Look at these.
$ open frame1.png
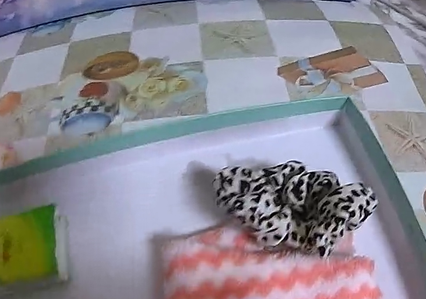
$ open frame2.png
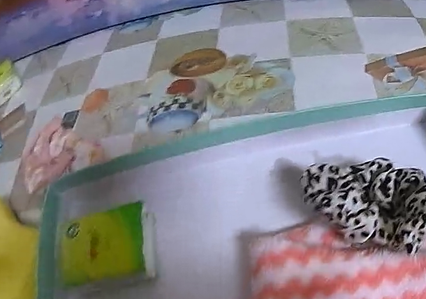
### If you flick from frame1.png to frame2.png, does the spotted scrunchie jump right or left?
right

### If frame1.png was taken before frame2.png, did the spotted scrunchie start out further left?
yes

